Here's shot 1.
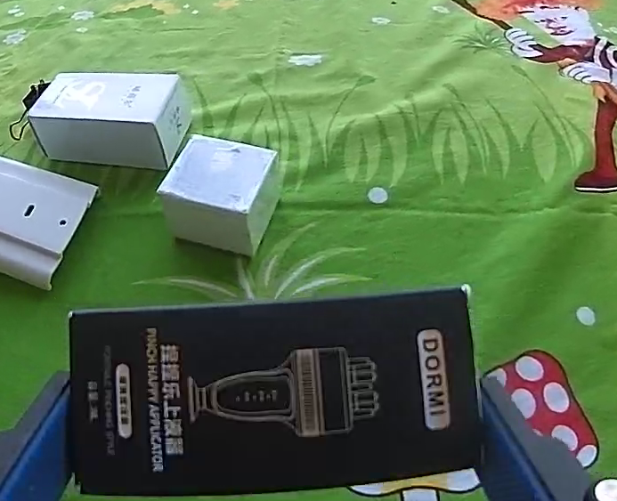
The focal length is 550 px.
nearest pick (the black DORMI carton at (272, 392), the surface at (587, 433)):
black DORMI carton at (272, 392)
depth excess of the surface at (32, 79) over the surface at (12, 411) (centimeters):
13.7
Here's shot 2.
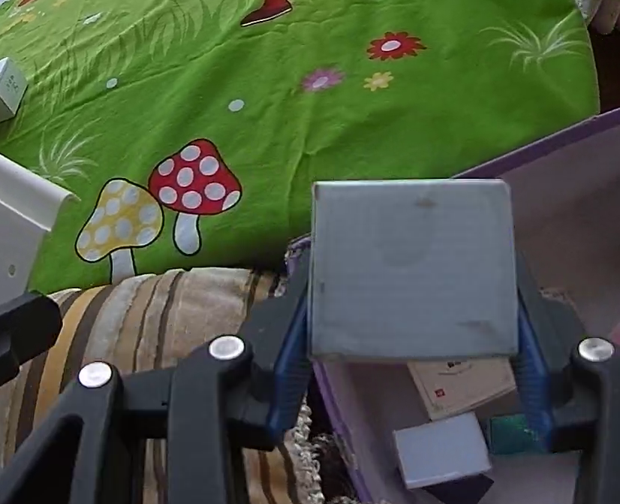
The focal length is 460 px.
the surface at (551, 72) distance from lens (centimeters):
23.1
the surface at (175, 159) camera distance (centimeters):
27.2
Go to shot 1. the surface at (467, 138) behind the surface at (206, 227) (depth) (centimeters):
5.3
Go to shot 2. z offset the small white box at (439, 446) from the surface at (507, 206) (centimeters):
12.2
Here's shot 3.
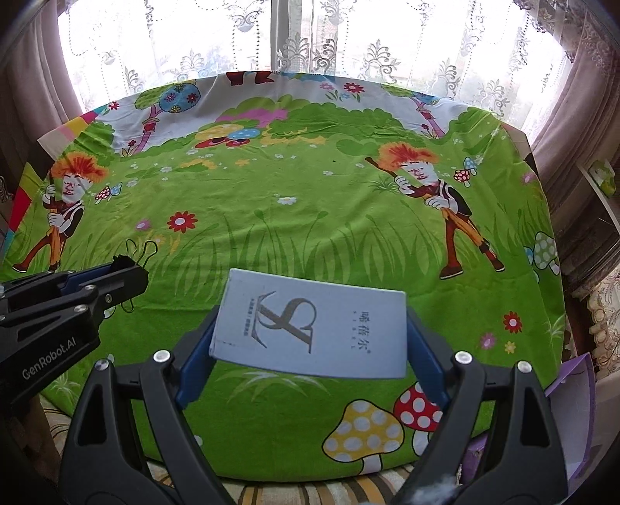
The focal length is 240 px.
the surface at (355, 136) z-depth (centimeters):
37.6
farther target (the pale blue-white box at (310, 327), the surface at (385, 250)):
surface at (385, 250)
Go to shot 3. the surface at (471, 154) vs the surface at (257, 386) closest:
surface at (257, 386)
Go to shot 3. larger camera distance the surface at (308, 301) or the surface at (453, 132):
surface at (453, 132)
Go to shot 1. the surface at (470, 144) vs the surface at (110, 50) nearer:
surface at (470, 144)
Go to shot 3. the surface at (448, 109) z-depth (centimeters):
39.3
